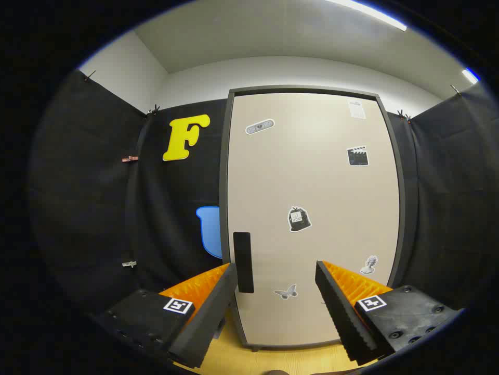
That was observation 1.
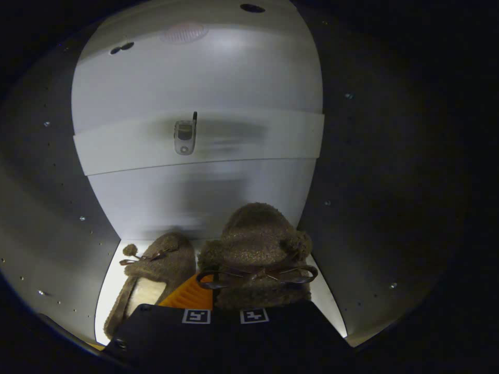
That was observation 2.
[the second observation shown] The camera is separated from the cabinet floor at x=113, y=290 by 14 cm.
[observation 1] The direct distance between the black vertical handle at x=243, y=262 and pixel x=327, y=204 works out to 20 cm.
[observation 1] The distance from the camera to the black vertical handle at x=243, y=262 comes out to 30 cm.
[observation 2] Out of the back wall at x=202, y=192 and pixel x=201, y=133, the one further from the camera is the back wall at x=202, y=192.
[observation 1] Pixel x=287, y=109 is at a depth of 33 cm.
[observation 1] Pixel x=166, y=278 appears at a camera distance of 77 cm.
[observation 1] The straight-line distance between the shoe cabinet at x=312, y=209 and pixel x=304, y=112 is 24 cm.
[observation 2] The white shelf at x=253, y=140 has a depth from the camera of 20 cm.
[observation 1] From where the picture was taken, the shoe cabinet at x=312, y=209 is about 29 cm away.
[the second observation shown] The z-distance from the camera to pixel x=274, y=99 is 17 cm.
